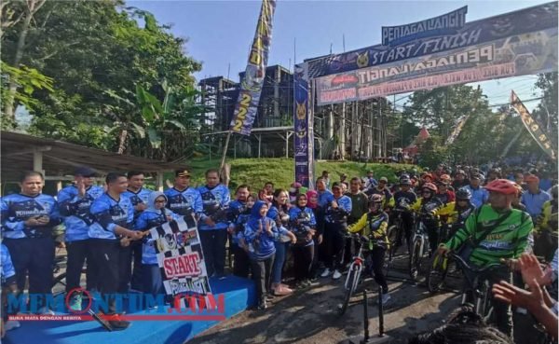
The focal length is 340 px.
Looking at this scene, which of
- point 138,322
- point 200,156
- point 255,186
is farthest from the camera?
point 200,156

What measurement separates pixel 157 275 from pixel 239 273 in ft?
5.17

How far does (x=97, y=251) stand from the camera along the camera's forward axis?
13.1 feet

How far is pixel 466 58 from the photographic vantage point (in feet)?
24.0

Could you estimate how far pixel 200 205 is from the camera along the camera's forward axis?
5289mm

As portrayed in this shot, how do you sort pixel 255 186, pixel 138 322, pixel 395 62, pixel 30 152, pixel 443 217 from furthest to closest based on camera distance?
1. pixel 255 186
2. pixel 395 62
3. pixel 443 217
4. pixel 30 152
5. pixel 138 322

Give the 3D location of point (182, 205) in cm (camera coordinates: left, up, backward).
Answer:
(145, -50, -503)

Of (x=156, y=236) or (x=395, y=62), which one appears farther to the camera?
(x=395, y=62)

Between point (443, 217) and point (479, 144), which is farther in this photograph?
point (479, 144)

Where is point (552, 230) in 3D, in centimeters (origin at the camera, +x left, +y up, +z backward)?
(-397, -86, -491)

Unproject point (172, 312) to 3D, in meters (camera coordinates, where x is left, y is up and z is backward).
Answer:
(1.34, -1.77, -4.23)

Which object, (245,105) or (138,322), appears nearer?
(138,322)

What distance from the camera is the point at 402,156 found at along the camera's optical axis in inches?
1088

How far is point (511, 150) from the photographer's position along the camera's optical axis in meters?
22.6

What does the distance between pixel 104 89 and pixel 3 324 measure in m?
13.6

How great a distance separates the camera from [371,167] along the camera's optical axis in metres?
20.3

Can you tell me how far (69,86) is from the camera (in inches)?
536

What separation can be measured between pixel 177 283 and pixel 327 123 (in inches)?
787

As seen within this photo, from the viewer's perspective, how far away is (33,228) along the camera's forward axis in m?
3.81

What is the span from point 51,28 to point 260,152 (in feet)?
42.1

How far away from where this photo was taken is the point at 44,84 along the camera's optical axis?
492 centimetres

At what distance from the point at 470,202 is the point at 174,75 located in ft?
59.5

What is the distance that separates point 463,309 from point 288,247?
4429 mm
